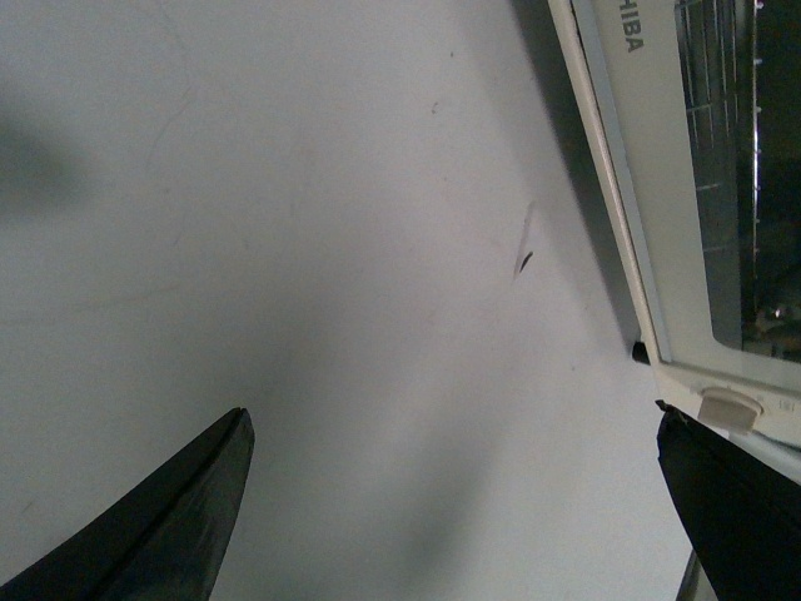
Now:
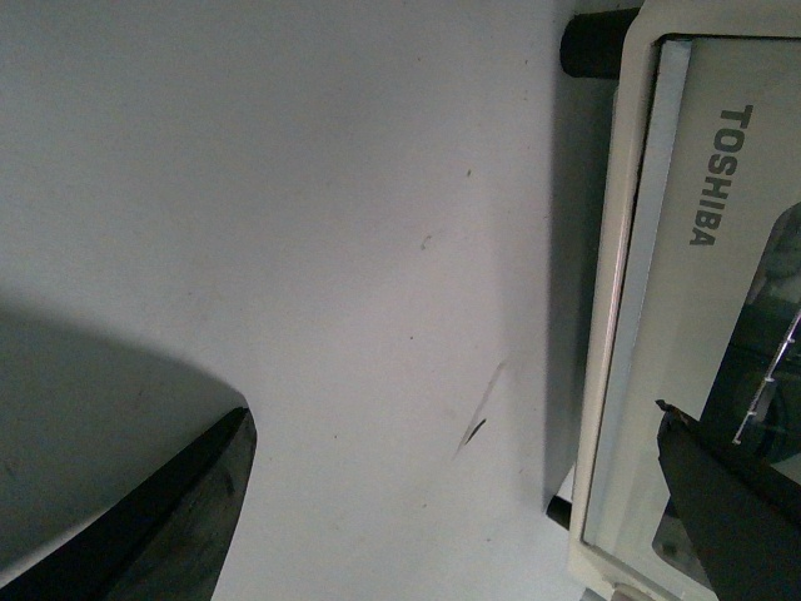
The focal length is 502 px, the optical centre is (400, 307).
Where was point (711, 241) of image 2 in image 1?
[641, 43]
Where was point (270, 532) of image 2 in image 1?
[387, 314]
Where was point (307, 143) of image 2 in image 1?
[340, 53]
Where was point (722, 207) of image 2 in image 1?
[637, 13]
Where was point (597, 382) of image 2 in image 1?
[612, 197]
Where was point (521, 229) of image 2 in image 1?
[511, 91]
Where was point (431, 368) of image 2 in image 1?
[468, 204]
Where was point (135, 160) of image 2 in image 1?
[261, 78]
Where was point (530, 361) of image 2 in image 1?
[559, 203]
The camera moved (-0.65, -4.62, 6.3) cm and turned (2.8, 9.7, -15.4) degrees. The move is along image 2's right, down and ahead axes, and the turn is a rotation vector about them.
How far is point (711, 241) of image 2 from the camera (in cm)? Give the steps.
Same point in image 1: (641, 43)
Lens distortion: small
With the camera's turn undone = (641, 43) rotated by (-2.8, -9.7, 15.4) degrees = (592, 146)
Shift in x = 592 - 711 = -119 px
Pixels from centre = 592 - 400 = 192 px
Depth = (focal length * move right - pixels from centre * move ahead) / shift = (502 * (-0.65) - 192 * 6.3) / (-119) = (-326.3 - 1209.6) / (-119) = -1535.9 / (-119) = 12.9 cm
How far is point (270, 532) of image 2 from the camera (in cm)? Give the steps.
Same point in image 1: (387, 314)
Lens distortion: small
With the camera's turn undone = (387, 314) rotated by (-2.8, -9.7, 15.4) degrees = (297, 323)
Shift in y = 323 - 532 = -209 px
Pixels from centre = 323 - 307 = 16 px
Depth = (focal length * move down - pixels from centre * move ahead) / shift = (502 * (-4.62) - 16 * 6.3) / (-209) = (-2319.24 - 100.8) / (-209) = -2420.04 / (-209) = 11.6 cm
